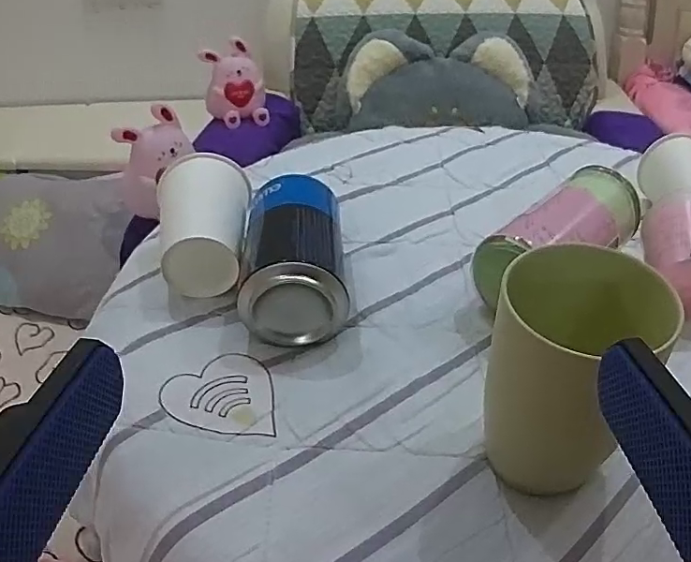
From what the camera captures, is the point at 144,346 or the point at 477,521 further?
the point at 144,346

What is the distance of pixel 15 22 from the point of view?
4.382 ft

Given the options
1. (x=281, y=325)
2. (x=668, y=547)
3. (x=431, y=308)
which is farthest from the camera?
(x=431, y=308)

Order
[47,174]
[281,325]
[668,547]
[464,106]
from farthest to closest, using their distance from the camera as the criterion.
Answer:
[47,174]
[464,106]
[281,325]
[668,547]

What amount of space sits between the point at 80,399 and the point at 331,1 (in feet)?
3.97

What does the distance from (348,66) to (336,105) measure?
8.3 centimetres

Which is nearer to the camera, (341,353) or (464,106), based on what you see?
(341,353)

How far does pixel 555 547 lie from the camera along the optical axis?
22.7 cm

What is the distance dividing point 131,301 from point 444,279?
216 mm

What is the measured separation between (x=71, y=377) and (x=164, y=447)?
202 millimetres

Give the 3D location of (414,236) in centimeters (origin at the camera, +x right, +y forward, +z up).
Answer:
(5.3, 44.4, 3.4)

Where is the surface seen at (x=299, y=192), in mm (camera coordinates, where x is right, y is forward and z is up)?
(-31, 379, 58)

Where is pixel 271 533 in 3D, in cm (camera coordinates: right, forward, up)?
(-3.3, 24.2, -11.5)

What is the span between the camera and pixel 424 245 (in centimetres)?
43.2

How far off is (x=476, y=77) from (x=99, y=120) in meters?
0.95

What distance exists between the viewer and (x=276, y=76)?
3.881 ft

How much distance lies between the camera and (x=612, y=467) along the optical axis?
259mm

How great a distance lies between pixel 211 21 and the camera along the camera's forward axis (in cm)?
130.6

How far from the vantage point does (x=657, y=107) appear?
3.548ft

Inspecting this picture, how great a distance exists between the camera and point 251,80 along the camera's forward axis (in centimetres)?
100.4

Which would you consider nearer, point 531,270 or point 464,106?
point 531,270

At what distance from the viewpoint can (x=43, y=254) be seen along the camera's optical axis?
1.00m

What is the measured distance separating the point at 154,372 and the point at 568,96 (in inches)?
41.75
